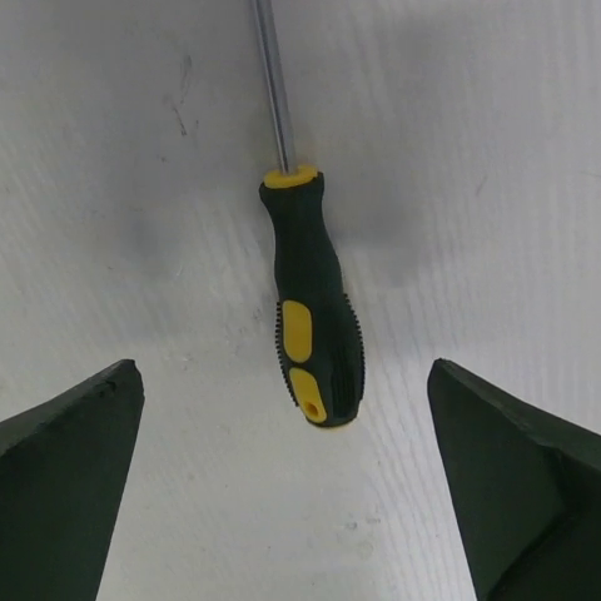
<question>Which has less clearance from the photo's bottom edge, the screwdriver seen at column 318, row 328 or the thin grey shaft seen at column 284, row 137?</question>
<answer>the screwdriver</answer>
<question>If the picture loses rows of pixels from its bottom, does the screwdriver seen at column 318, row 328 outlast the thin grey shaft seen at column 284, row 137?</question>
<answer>no</answer>
